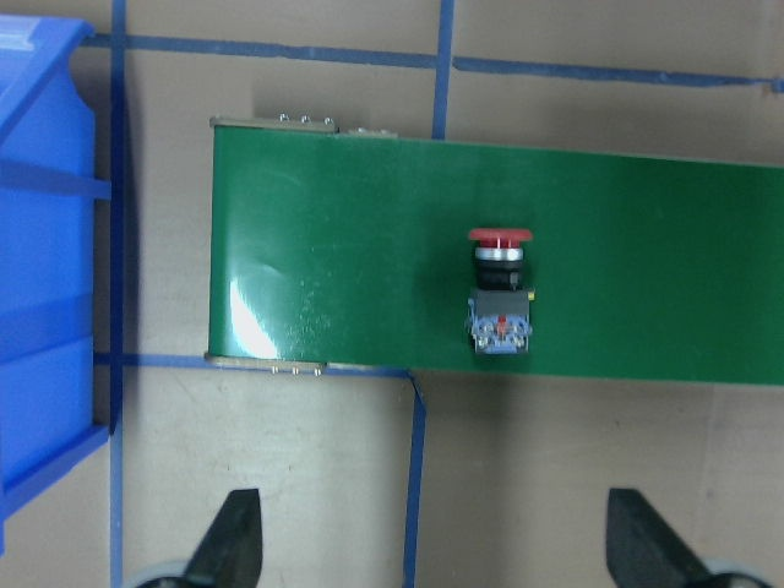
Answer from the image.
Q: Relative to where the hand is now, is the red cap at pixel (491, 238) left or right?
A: right
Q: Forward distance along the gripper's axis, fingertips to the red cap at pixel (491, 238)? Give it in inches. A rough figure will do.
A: 9 in
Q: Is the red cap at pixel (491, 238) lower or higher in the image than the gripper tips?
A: higher
